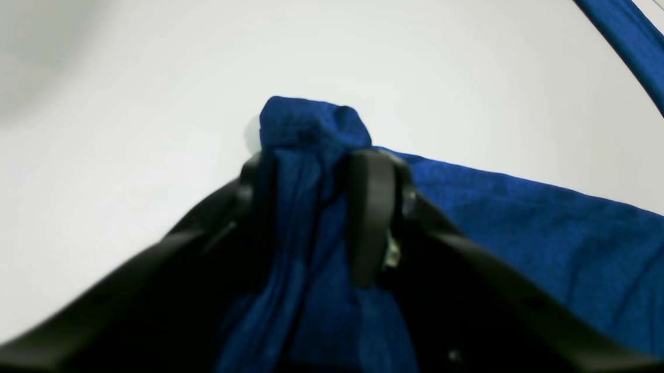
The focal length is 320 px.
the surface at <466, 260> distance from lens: 7 cm
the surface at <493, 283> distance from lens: 6 cm
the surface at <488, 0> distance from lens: 23 cm
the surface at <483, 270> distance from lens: 7 cm
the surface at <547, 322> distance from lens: 5 cm
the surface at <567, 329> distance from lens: 5 cm
